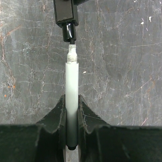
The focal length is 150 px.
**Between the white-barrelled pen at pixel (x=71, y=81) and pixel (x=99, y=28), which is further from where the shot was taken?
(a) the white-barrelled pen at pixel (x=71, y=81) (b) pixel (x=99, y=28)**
(b)

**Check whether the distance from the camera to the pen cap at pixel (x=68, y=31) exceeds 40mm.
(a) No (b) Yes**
(b)

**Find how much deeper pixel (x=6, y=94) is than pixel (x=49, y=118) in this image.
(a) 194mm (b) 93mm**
(b)

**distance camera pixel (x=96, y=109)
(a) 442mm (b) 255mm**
(b)

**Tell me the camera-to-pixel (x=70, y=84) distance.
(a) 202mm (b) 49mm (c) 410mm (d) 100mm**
(d)

